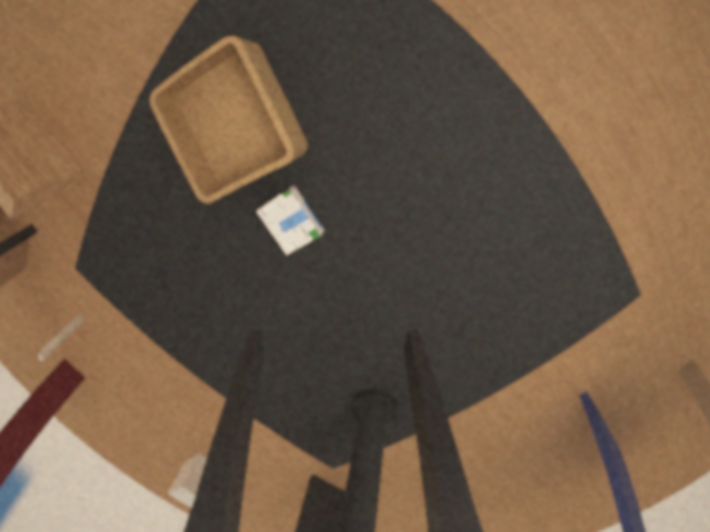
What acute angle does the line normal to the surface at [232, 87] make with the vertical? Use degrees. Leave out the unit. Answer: 0
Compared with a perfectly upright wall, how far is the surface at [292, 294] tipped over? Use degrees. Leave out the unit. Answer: 90
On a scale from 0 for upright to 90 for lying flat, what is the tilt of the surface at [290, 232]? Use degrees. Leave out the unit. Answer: 90
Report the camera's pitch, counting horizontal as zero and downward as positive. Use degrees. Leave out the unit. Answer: 62
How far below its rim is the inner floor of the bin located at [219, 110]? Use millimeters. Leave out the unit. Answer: 50
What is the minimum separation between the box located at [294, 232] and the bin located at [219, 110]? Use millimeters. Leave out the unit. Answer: 33
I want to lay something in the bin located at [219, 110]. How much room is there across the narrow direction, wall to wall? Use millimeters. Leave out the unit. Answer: 132
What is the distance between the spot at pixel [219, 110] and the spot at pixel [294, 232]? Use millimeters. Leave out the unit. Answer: 199
